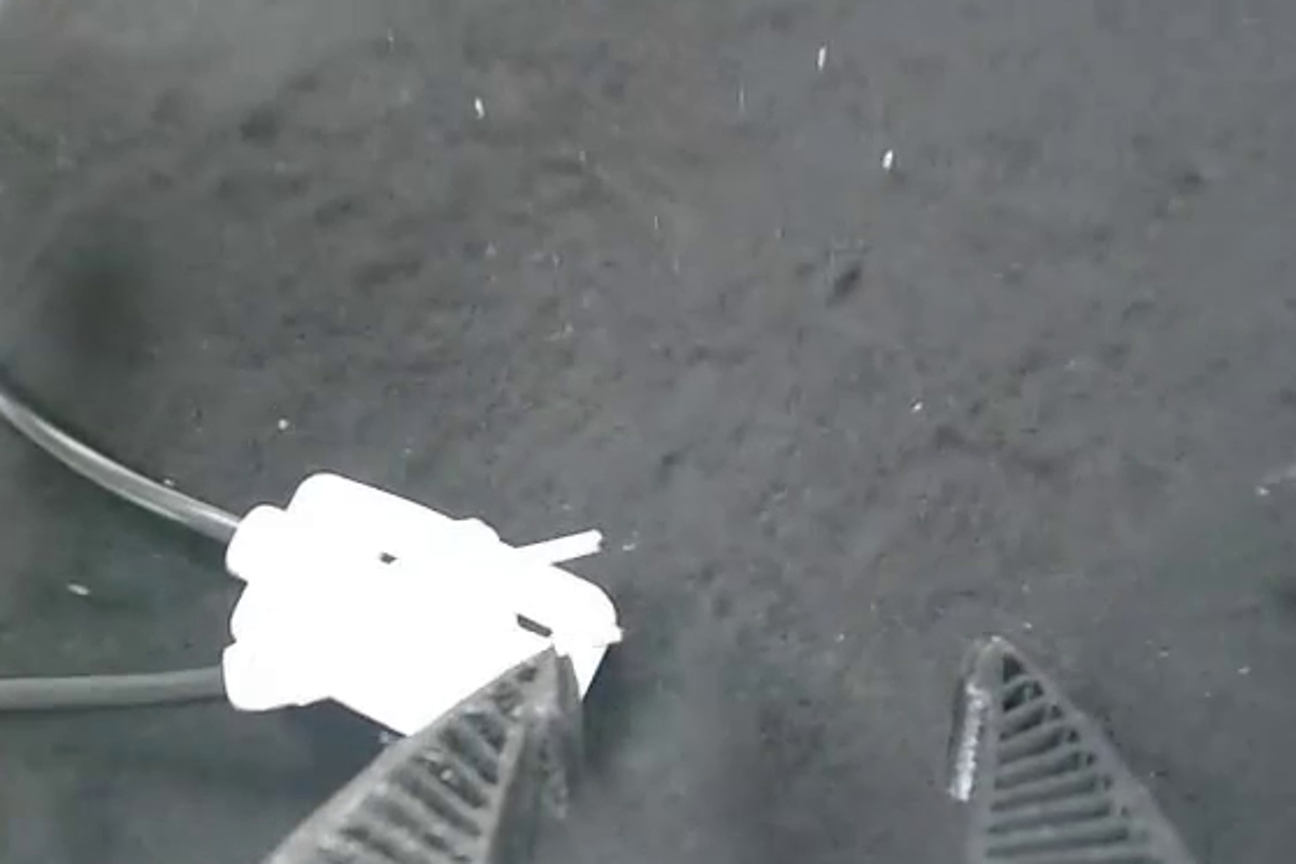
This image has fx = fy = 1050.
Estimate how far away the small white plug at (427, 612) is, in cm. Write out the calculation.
Actual size: about 5.6 cm
Endpoints: (245, 586), (619, 640)
Size in the image = sqrt((619 - 245)^2 + (640 - 586)^2) = 378 px
Distance = focal length * actual size / size in the image = 1050 * 5.6 / 378 = 15.6 cm
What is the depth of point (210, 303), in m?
0.18
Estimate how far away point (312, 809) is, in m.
0.16
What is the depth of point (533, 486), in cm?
17.1
